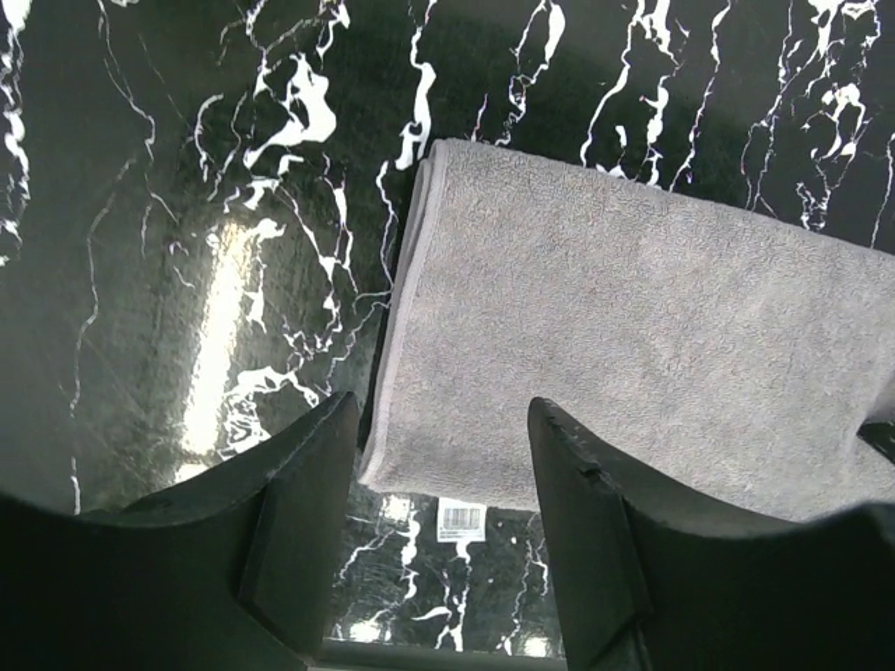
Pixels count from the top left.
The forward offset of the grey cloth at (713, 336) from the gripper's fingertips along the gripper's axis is 120 mm.
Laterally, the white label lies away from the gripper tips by 9 mm right.
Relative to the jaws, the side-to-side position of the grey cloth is 151 mm right.
